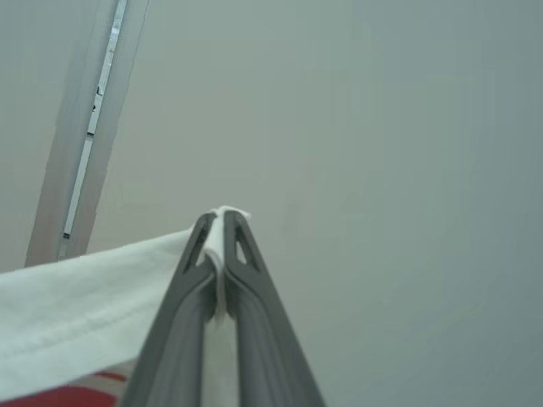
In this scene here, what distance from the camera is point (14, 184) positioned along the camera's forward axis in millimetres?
409

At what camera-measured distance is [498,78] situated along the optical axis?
0.49 m

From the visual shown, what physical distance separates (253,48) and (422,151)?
0.28 metres

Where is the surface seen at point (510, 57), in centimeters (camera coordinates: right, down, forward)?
(30.9, -19.1, 48.3)

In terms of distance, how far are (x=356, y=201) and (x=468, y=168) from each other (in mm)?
156

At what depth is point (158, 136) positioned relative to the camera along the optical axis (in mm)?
448

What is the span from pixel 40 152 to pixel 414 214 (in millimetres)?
526

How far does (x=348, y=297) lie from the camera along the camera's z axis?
486mm

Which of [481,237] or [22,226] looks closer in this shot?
[22,226]

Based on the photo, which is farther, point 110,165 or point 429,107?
point 429,107

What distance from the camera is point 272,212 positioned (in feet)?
1.55

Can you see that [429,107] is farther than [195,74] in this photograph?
Yes

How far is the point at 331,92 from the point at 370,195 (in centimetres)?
15.1

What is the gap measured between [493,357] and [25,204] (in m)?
0.69

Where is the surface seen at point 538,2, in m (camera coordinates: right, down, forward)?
(0.343, -0.260, 0.474)

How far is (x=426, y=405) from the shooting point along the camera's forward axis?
0.50 m

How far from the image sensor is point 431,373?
19.78 inches

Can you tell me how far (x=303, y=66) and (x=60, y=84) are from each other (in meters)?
0.34

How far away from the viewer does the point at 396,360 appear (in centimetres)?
49.5

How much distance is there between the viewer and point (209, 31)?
45.8cm

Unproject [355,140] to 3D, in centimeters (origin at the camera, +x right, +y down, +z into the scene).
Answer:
(11.3, -8.8, 48.9)
